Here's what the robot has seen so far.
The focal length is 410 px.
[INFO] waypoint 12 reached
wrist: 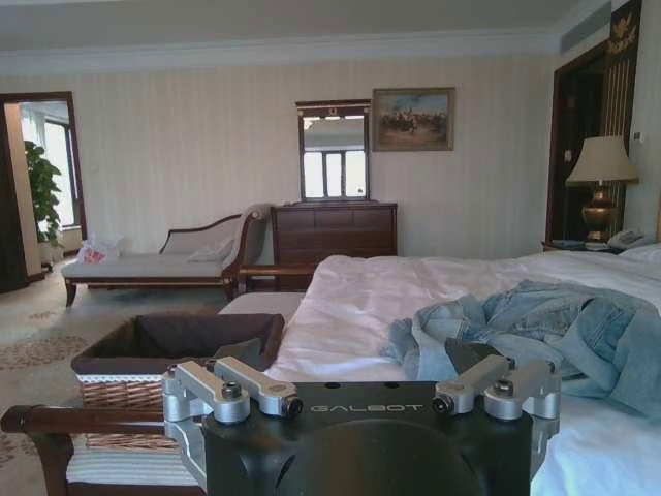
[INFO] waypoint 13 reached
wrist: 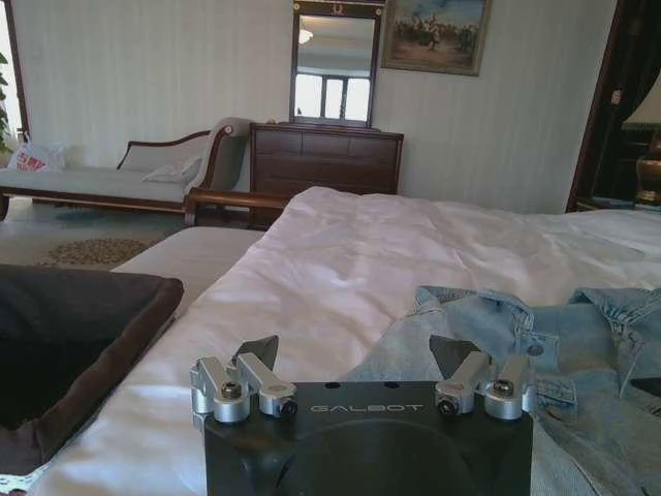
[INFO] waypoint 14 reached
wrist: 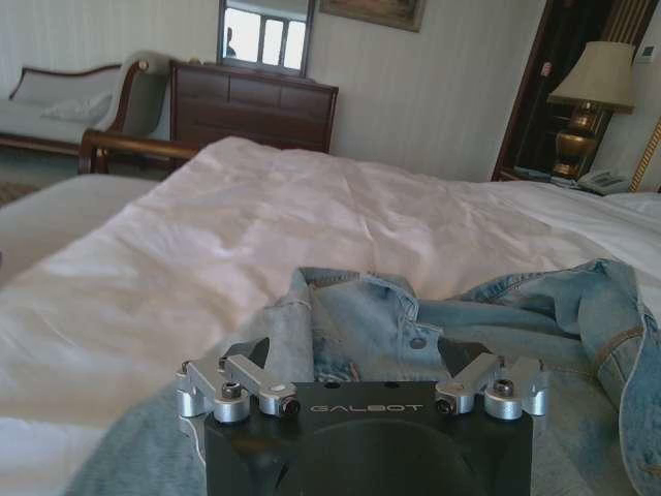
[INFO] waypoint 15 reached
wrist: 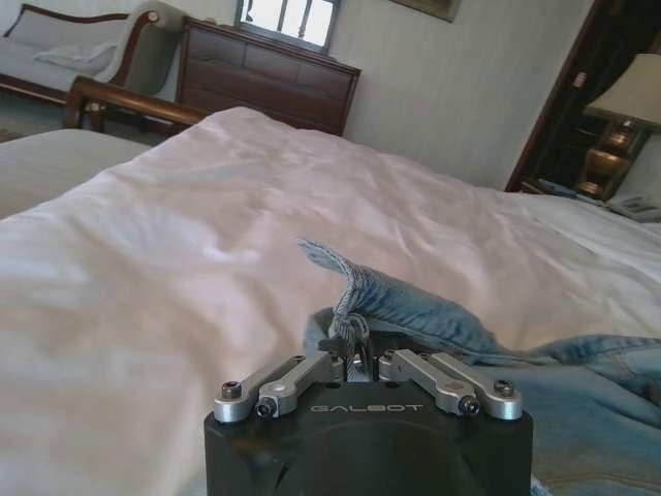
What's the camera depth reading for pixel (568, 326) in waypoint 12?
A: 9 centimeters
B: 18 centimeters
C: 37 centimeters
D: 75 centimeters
D
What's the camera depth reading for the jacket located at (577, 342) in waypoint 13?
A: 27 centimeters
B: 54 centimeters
B
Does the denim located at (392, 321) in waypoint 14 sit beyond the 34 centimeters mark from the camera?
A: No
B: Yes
B
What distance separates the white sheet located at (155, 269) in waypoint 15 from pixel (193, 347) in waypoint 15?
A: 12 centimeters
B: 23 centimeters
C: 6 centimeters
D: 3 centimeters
A
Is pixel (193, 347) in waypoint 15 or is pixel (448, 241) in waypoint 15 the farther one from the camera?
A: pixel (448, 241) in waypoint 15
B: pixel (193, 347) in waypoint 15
A
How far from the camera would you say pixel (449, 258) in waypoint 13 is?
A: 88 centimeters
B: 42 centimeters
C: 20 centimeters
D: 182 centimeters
A
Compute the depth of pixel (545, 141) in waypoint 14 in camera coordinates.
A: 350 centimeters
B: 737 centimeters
A
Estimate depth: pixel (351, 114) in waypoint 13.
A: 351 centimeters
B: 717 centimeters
A
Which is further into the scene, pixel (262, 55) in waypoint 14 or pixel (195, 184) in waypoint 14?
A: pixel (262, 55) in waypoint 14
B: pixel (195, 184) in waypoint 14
A
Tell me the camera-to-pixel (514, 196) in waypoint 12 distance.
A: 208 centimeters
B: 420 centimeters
B
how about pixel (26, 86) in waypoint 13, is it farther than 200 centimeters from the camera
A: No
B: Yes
B
